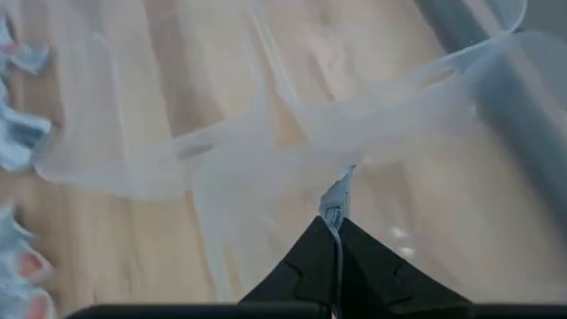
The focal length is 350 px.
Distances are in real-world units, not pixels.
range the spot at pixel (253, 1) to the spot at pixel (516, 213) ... 273 mm
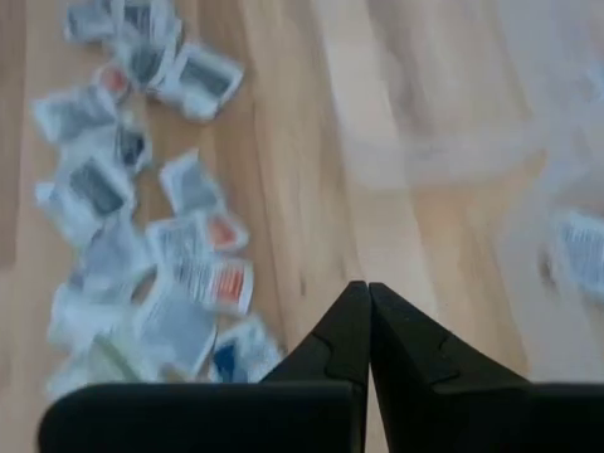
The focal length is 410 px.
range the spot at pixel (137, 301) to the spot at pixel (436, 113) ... 236 mm
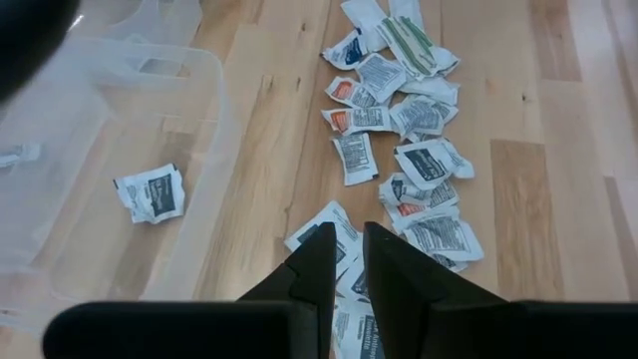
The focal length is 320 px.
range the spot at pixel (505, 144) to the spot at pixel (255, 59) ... 256 mm
